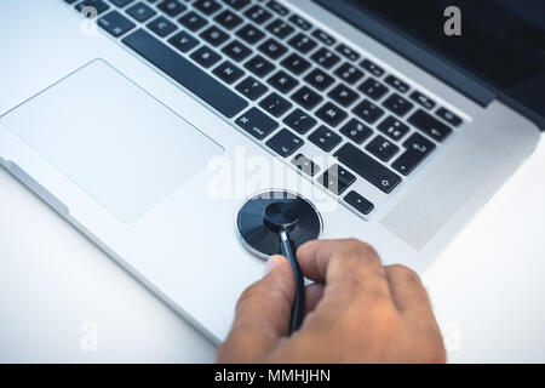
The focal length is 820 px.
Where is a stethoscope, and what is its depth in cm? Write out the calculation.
Position in the image: (280, 233)
Endpoints: (268, 190), (299, 326)
Size in the image = √((299 - 268)² + (326 - 190)²) = 139 px
Physical size ≈ 7.1 cm
Depth = focal length × physical size / size in the image = 820 × 7.1 / 139 = 41.9 cm
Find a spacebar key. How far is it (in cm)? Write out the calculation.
Position in the image: (185, 73)
Endpoints: (128, 35), (240, 110)
Size in the image = √((240 - 128)² + (110 - 35)²) = 135 px
Physical size ≈ 7.8 cm
Depth = focal length × physical size / size in the image = 820 × 7.8 / 135 = 47.4 cm
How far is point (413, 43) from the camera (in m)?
0.509
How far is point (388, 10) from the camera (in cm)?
50.2
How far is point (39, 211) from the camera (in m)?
0.429
